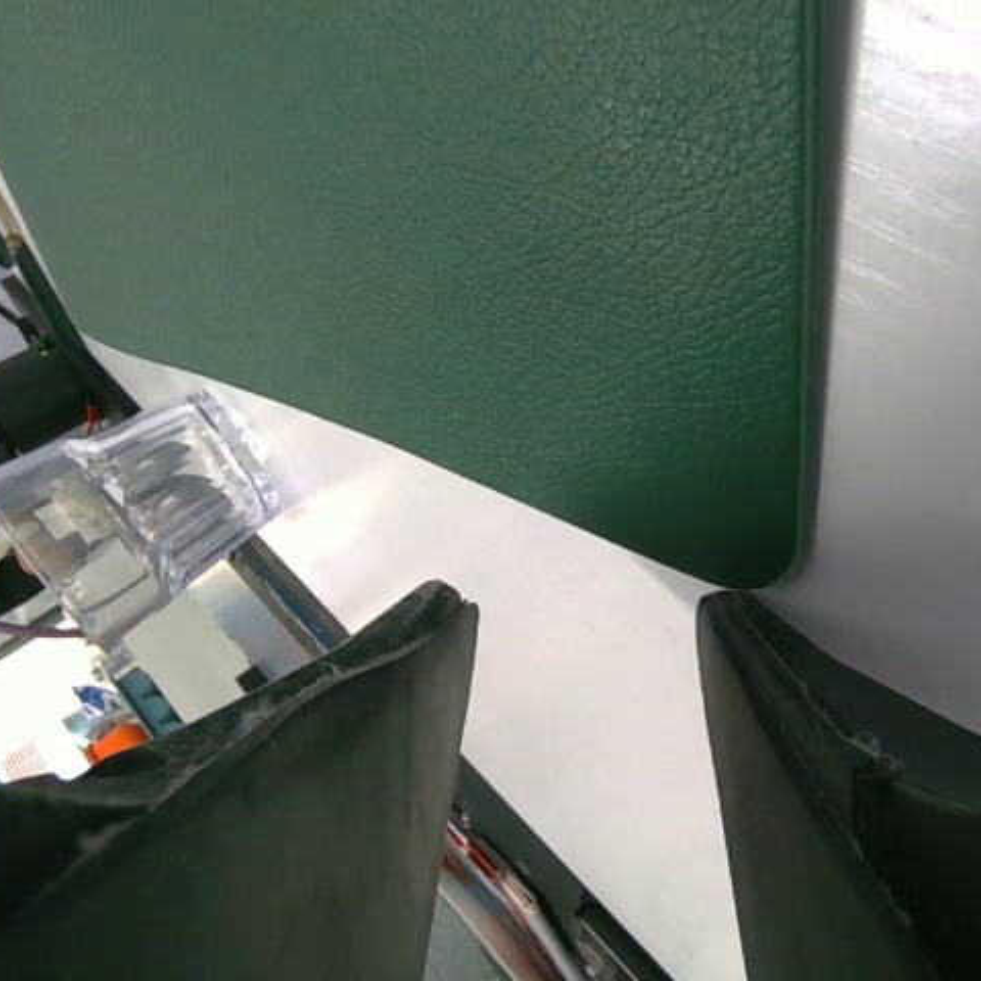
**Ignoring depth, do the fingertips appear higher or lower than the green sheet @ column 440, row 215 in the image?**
lower

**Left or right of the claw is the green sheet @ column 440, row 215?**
left

